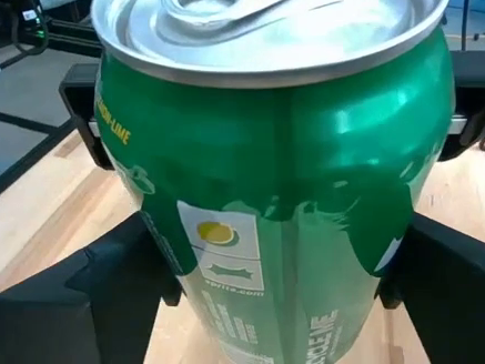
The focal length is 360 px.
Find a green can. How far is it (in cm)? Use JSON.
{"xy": [274, 88], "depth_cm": 5.4}
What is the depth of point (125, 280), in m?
0.07
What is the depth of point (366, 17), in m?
0.07
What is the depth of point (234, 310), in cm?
8.4
